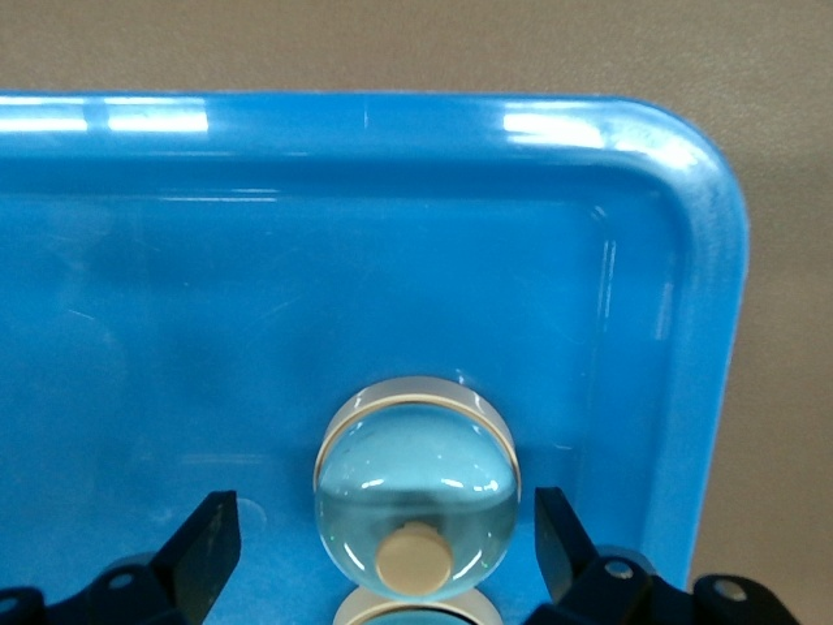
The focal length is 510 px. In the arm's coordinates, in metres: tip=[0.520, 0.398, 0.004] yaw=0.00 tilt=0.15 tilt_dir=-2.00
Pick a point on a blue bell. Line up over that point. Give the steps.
Blue bell: at (417, 492)
Spot straight below the gripper: (386, 497)
Gap right in the image ~ 0.012 m
Gap up in the image ~ 0.022 m
Image right, in the arm's axes = (cos(yaw), sin(yaw)) = (cos(0.00), sin(0.00)) = (1.000, 0.000)
Image up, in the arm's axes = (-sin(yaw), cos(yaw)) = (0.000, 1.000)
Move = gap right * image right + gap up * image up = 0.012 * (1.000, 0.000) + 0.022 * (0.000, 1.000) = (0.012, 0.022) m
Goal = tip + move = (0.520, 0.398) + (0.012, 0.022) = (0.532, 0.420) m
Distance to move = sqrt(0.012**2 + 0.022**2) = 0.025 m
Lined up before moving (within 0.02 m)? 0.025 >= 0.02, so no
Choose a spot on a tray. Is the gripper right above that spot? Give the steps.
Tray: at (676, 389)
Spot straight below the gripper: (386, 497)
Gap right in the image ~ 0.077 m
Gap up in the image ~ 0.049 m
Image right, in the arm's axes = (cos(yaw), sin(yaw)) = (cos(0.00), sin(0.00)) = (1.000, 0.000)
Image up, in the arm's axes = (-sin(yaw), cos(yaw)) = (0.000, 1.000)
Move = gap right * image right + gap up * image up = 0.077 * (1.000, 0.000) + 0.049 * (0.000, 1.000) = (0.077, 0.049) m
Goal = tip + move = (0.520, 0.398) + (0.077, 0.049) = (0.597, 0.447) m
Distance to move = sqrt(0.077**2 + 0.049**2) = 0.091 m
Lined up (within 0.02 m)? 0.091 >= 0.02, so no
